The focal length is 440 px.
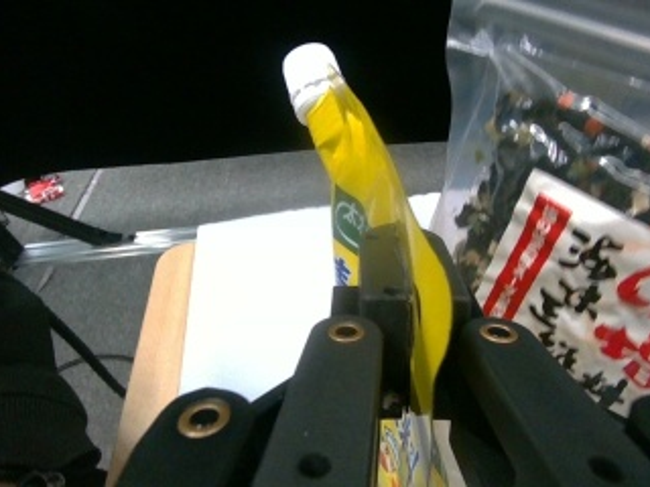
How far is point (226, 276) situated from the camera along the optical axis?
369mm

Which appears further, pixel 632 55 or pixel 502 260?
pixel 502 260

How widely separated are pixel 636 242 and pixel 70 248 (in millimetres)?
1508

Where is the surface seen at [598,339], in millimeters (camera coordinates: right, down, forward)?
(99, 35, 153)

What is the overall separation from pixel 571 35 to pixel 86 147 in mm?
1361

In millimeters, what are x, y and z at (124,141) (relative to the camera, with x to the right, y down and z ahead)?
(-549, -283, 1248)

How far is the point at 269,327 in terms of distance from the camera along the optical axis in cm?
32.9

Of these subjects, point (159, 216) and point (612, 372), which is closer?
point (612, 372)

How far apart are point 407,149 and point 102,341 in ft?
3.18

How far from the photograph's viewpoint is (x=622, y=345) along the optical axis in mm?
148

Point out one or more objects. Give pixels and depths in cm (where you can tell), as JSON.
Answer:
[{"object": "seaweed bag", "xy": [632, 264], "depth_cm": 13.4}, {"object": "yellow pouch", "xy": [370, 191]}]

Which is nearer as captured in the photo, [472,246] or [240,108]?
[472,246]

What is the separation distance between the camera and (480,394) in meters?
0.06

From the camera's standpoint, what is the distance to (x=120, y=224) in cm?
142.8

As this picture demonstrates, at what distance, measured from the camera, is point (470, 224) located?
180 millimetres

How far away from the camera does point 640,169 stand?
0.12 meters

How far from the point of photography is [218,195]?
4.812 ft

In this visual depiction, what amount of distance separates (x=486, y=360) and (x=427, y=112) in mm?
1207
